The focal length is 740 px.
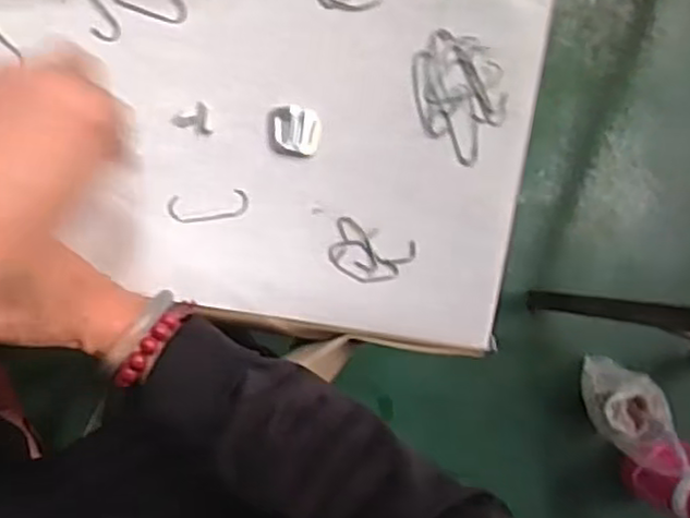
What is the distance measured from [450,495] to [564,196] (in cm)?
108.5

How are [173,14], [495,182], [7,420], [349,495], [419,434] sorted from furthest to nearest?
1. [419,434]
2. [7,420]
3. [495,182]
4. [173,14]
5. [349,495]

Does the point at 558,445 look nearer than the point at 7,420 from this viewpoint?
No

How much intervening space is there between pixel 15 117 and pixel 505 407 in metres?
1.212

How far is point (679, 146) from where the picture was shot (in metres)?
1.407

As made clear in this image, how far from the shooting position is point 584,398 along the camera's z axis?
1.371 metres

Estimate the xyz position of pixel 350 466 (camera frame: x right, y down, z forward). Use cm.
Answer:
(0.3, 10.6, 37.1)

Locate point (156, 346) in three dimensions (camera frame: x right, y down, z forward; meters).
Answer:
(-0.099, 0.046, 0.376)

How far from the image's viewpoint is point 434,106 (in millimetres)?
471

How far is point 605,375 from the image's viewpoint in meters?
1.310

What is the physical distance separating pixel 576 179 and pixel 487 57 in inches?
37.28

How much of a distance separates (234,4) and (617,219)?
110.2 centimetres

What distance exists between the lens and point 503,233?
48.5 cm

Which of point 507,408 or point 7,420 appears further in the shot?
point 507,408

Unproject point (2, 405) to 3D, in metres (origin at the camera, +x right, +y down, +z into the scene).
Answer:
(-0.536, 0.227, 1.096)

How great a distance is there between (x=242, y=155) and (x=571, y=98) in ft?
3.450

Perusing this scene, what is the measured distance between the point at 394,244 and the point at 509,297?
0.922 meters

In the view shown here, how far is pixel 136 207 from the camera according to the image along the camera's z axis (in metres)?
0.424

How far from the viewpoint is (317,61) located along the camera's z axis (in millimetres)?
454

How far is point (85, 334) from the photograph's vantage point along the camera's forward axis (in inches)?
14.69

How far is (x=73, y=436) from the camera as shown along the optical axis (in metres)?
1.086

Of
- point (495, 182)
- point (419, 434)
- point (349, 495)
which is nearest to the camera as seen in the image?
point (349, 495)

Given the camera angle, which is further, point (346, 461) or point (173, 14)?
point (173, 14)
